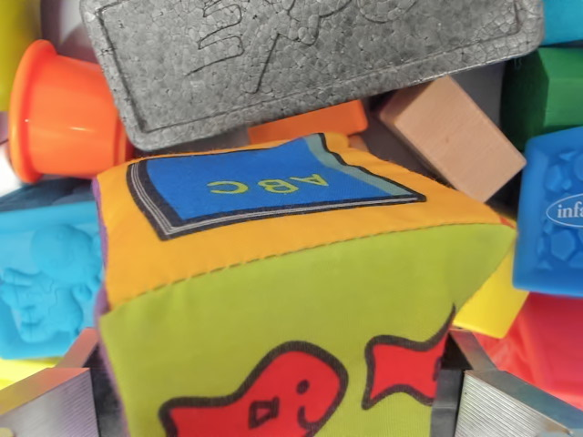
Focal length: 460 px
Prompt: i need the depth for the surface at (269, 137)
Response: 6.8in

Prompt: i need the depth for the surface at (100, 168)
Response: 6.5in

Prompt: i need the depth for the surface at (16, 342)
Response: 6.5in

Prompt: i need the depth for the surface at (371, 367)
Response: 3.2in

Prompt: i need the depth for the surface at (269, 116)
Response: 5.5in

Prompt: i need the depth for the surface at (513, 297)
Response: 6.9in

